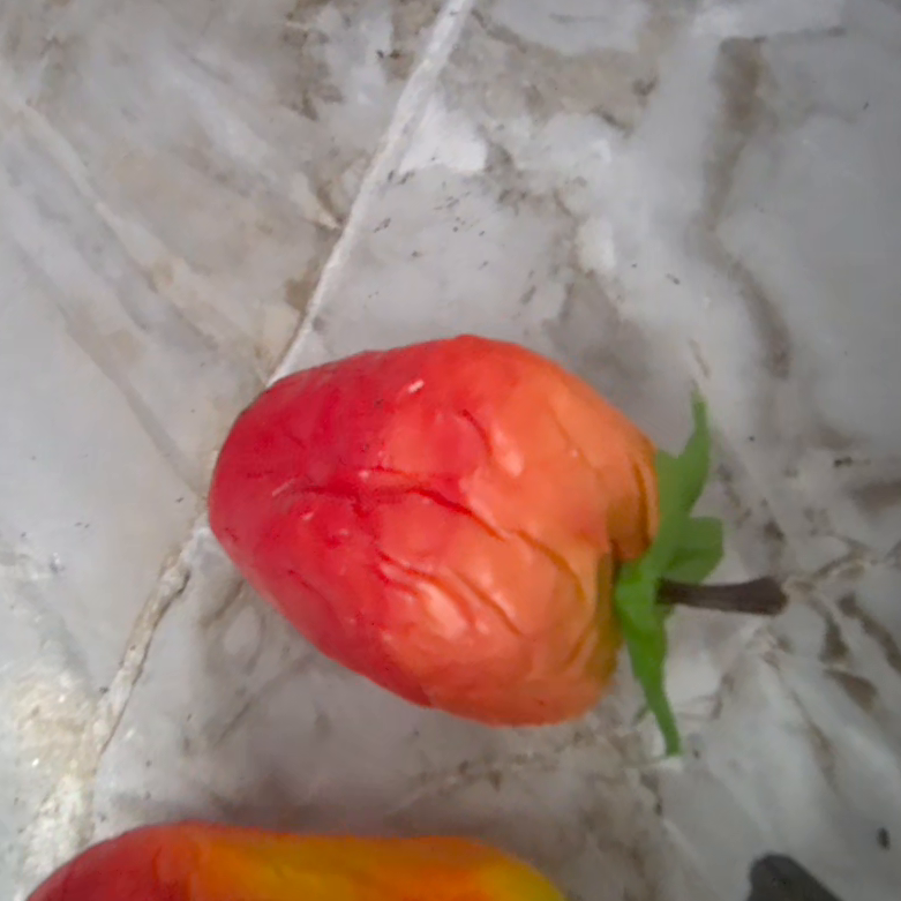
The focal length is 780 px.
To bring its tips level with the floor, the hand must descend four centimetres.
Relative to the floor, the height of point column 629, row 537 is four centimetres.
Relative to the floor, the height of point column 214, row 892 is three centimetres.
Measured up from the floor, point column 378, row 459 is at four centimetres.
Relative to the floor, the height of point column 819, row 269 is zero centimetres.
